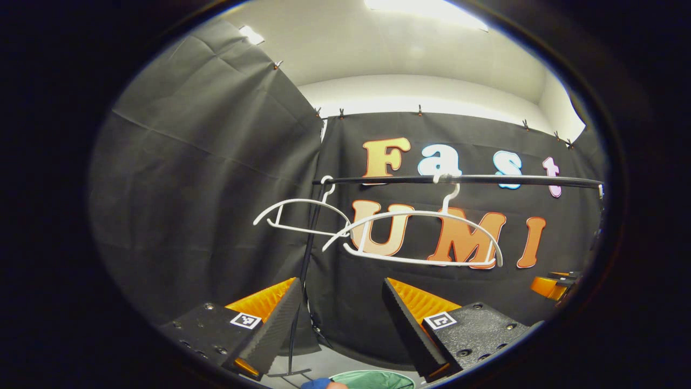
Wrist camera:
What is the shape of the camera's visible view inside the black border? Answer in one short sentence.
The visible view is roughly oval.
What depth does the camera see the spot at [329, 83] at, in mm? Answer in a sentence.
Measured from the camera, the spot at [329, 83] is 1894 mm away.
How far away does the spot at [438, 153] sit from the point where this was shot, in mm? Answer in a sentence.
In this image, the depth of the spot at [438, 153] is roughly 786 mm.
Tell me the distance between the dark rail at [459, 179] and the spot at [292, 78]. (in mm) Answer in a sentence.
Measured point to point, the dark rail at [459, 179] and the spot at [292, 78] are 2538 mm apart.
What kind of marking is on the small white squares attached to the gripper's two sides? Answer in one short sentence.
Each white square has a black, blocky tag pattern printed on it.
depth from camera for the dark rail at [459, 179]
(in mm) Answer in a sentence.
The estimated depth of the dark rail at [459, 179] from the camera is 272 mm.
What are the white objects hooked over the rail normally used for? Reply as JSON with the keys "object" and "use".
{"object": "clothes hanger", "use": "hanging up clothes"}
